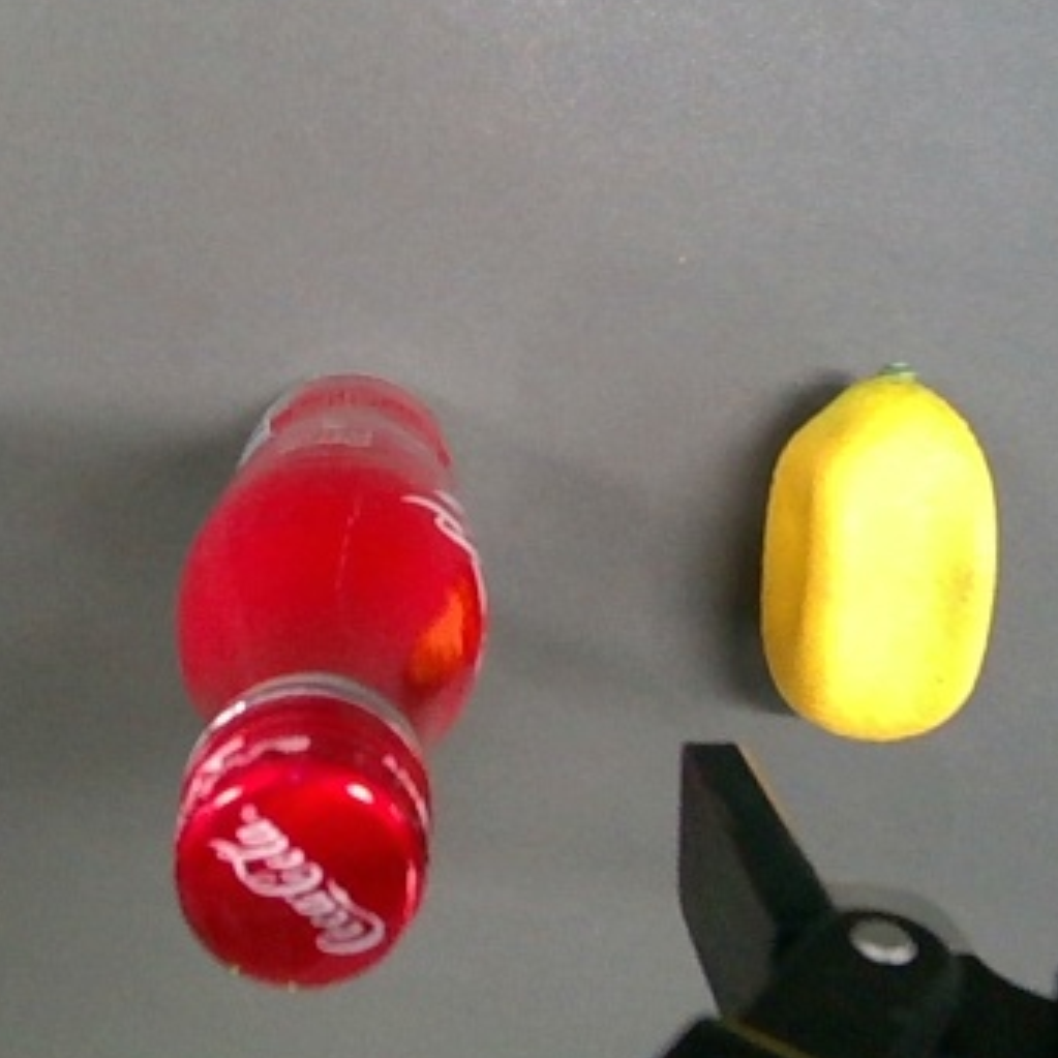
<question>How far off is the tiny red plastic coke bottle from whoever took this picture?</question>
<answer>From the lens, the tiny red plastic coke bottle is about 16.0 centimetres away.</answer>
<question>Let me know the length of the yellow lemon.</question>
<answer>The longest side of the yellow lemon is approximately 8.6 centimetres.</answer>
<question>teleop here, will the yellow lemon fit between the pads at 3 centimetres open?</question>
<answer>No</answer>
